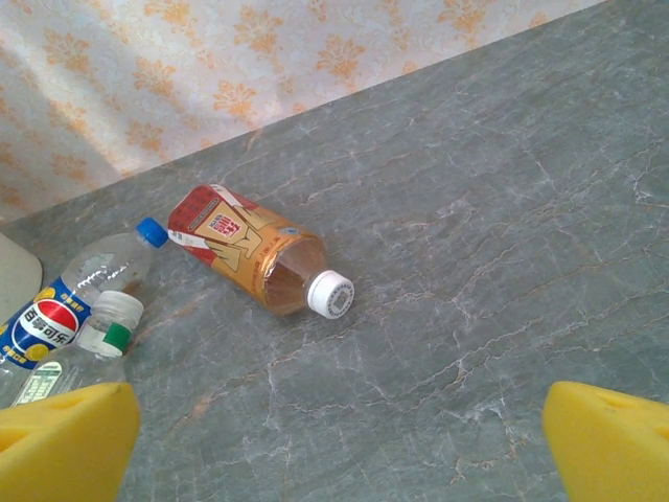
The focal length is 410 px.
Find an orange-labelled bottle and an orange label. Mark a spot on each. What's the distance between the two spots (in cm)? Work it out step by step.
Orange-labelled bottle: at (273, 256), depth ≈ 28.2 cm
Orange label: at (231, 232), depth ≈ 31.2 cm
Offset across the image ≈ 4.1 cm
Depth offset = 31.2 - 28.2 = 3.0 cm
Distance = √(offset across the image² + depth offset²) = √(4.1² + 3.0²) = 5.1 cm
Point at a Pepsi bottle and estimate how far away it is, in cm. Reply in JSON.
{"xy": [112, 264], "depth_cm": 38.2}
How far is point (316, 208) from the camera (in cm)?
38.8
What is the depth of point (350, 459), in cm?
24.7
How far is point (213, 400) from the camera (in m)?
0.309
